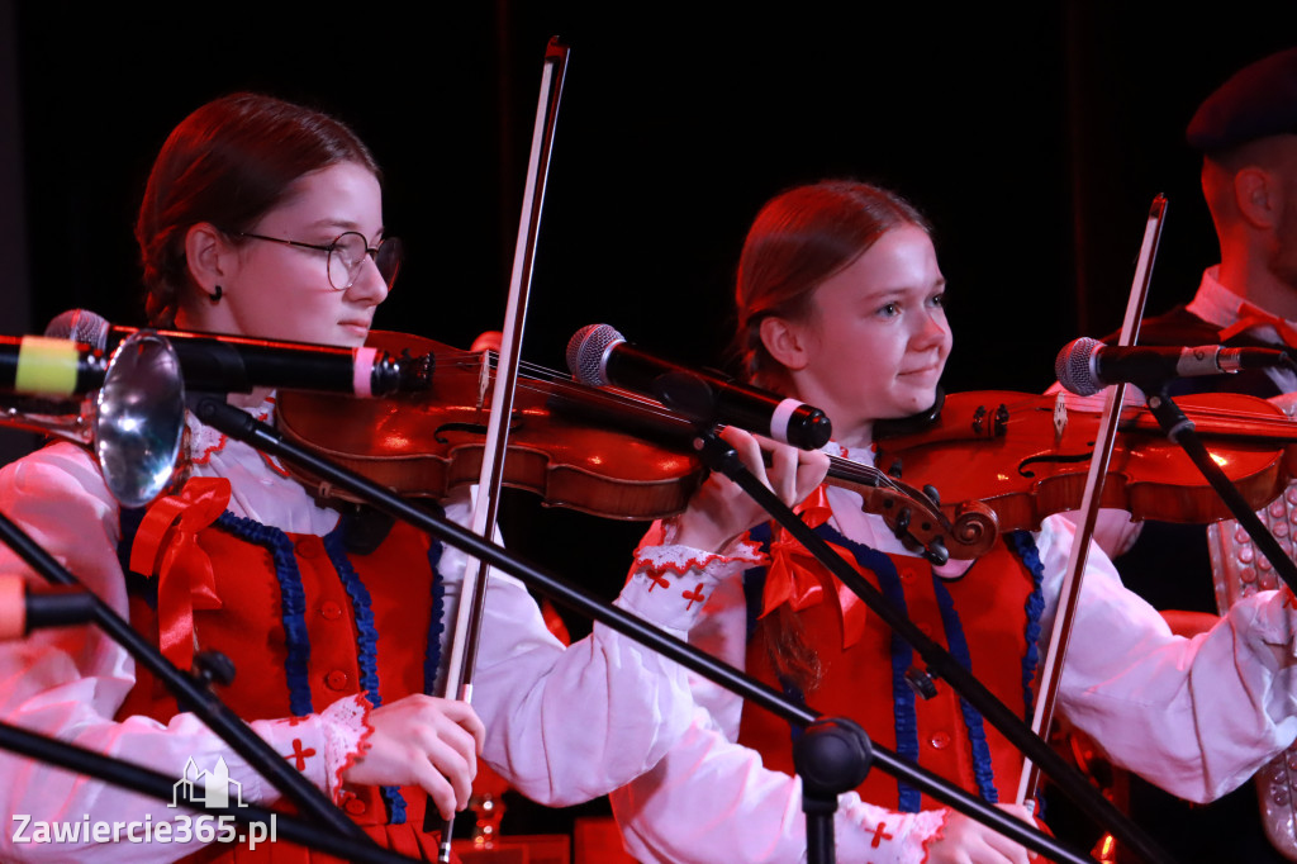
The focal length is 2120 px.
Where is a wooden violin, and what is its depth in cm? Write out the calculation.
Pixel: (568, 450)
Opposite edges: (281, 398), (992, 523)
Span in the image = √((992 - 281)² + (523 - 398)²) = 722 px
True span ≈ 61.4 cm
Depth = focal length × true span / span in the image = 2120 × 61.4 / 722 = 180.3 cm
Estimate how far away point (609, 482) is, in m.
1.746
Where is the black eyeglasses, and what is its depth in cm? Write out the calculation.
Pixel: (347, 256)
Opposite edges: (232, 235), (399, 265)
Span in the image = √((399 - 232)² + (265 - 235)²) = 170 px
True span ≈ 15.1 cm
Depth = focal length × true span / span in the image = 2120 × 15.1 / 170 = 188.3 cm
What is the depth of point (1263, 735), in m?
1.946
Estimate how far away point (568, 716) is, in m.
1.800
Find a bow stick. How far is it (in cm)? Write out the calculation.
Pixel: (503, 393)
Opposite edges: (438, 860), (555, 37)
Span in the image = √((555 - 438)² + (860 - 37)²) = 831 px
True span ≈ 66.7 cm
Depth = focal length × true span / span in the image = 2120 × 66.7 / 831 = 170.2 cm
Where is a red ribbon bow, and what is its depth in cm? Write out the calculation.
Pixel: (180, 560)
Opposite edges: (171, 660), (193, 478)
Span in the image = √((193 - 171)² + (660 - 478)²) = 183 px
True span ≈ 14.7 cm
Depth = focal length × true span / span in the image = 2120 × 14.7 / 183 = 170.3 cm
